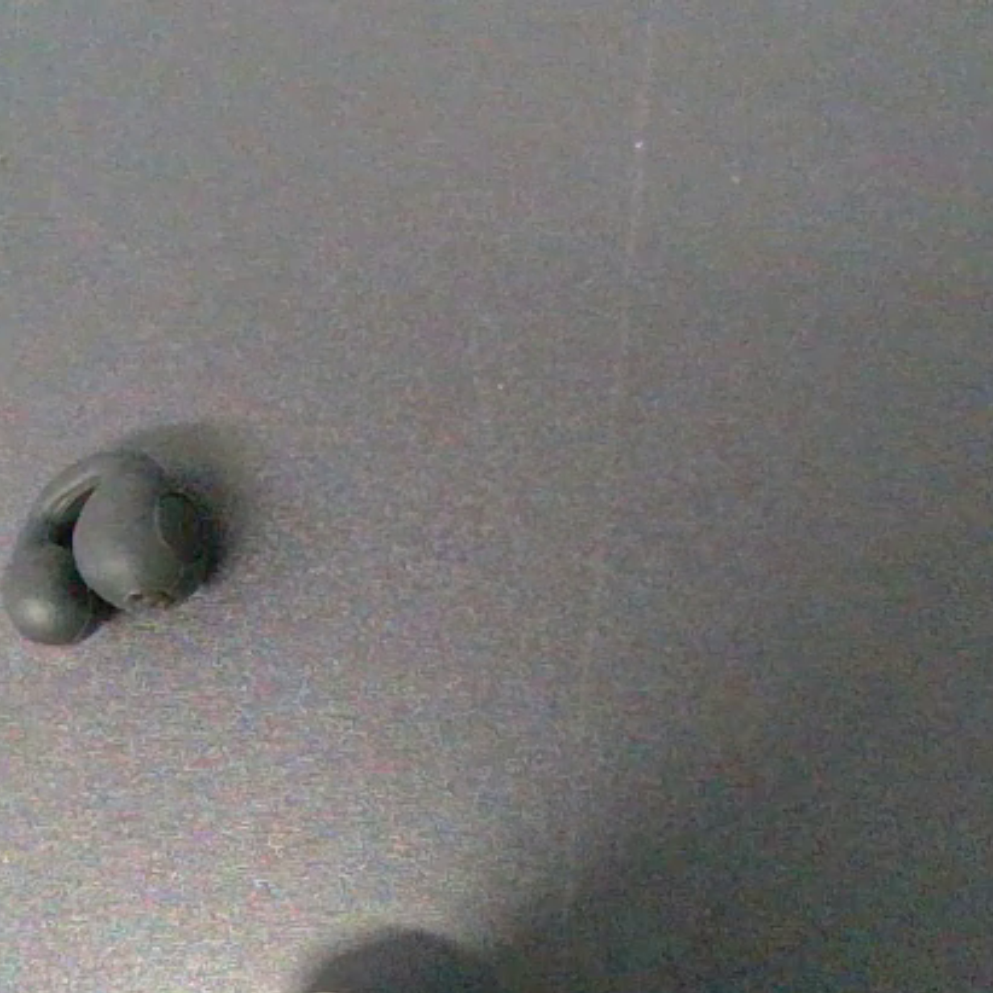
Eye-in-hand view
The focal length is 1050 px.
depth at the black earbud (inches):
5
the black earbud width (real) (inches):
1
